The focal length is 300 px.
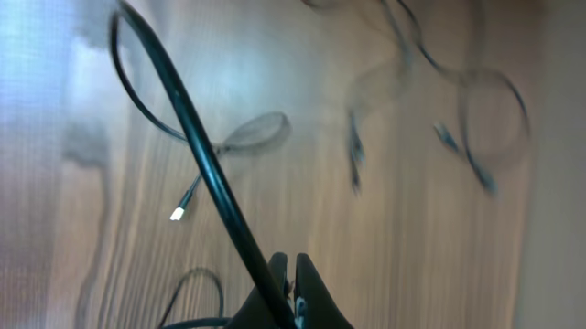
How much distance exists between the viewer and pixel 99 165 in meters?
0.308

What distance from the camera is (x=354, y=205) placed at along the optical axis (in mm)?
396

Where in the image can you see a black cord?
[206, 164]

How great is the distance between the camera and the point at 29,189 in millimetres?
291

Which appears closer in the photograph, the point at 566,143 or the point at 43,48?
the point at 43,48

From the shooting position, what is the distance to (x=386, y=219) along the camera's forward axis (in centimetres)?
41.2

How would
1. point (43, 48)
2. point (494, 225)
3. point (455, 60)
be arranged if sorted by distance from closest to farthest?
point (43, 48) < point (455, 60) < point (494, 225)

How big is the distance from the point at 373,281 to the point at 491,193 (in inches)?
9.58

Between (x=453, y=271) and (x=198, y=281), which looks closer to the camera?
(x=198, y=281)

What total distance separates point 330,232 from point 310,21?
271mm

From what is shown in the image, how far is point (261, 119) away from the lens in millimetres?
357

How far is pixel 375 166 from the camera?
40.5 cm

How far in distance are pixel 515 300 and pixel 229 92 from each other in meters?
0.561

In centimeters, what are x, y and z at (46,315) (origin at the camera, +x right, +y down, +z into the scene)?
(-25.1, 15.3, 29.8)

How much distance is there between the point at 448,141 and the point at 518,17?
0.247 meters

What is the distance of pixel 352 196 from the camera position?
39.5 cm

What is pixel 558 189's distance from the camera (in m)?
0.450

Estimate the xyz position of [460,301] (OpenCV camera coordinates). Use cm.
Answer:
(25.7, 21.0, 45.5)
